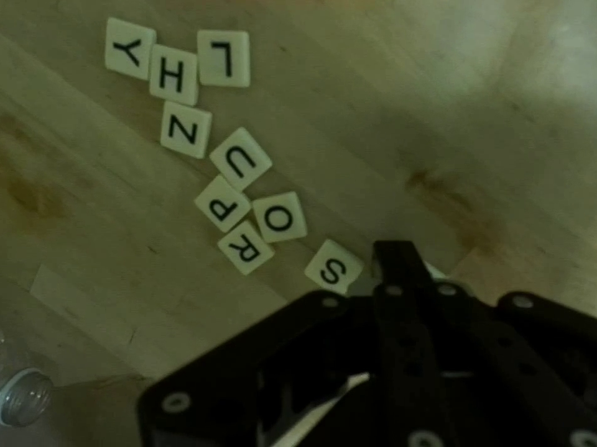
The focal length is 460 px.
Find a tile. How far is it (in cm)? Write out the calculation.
Location: (223, 45)
Edges: (223, 30), (223, 85)
Apparent size = 85 - 30 = 55 px
Actual size ≈ 1.8 cm
Depth = focal length · actual size / apparent size = 460 · 1.8 / 55 = 15.1 cm
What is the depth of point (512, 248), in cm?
16.4
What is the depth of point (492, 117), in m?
0.150
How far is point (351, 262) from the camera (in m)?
0.180
